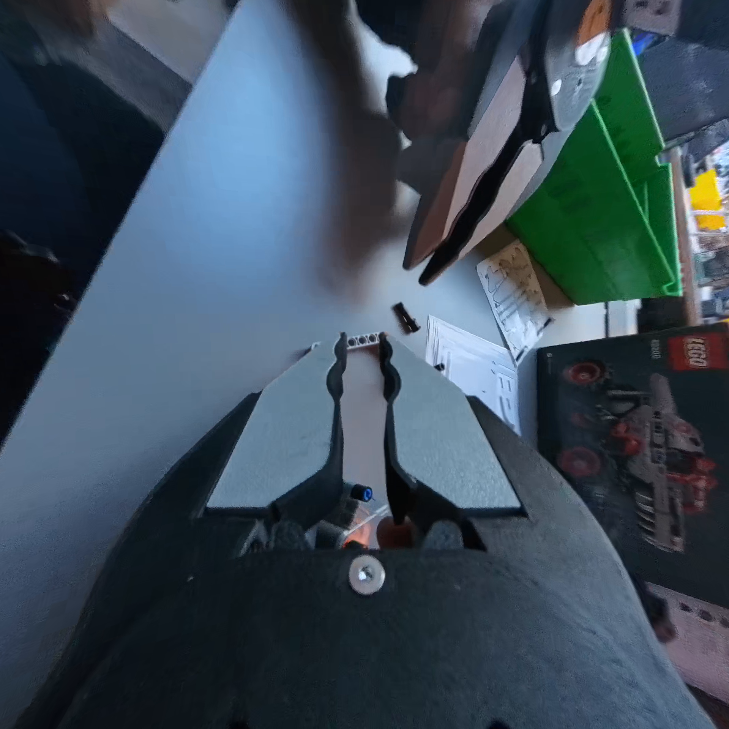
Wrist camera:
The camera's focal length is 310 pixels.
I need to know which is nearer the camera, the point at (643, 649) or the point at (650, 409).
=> point at (643, 649)
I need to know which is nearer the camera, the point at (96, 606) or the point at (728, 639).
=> point at (96, 606)
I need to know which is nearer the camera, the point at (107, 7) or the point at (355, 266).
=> point at (355, 266)
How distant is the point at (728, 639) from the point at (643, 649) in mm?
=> 284
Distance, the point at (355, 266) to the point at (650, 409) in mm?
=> 272
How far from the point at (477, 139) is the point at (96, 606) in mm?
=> 202
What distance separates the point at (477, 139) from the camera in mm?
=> 148
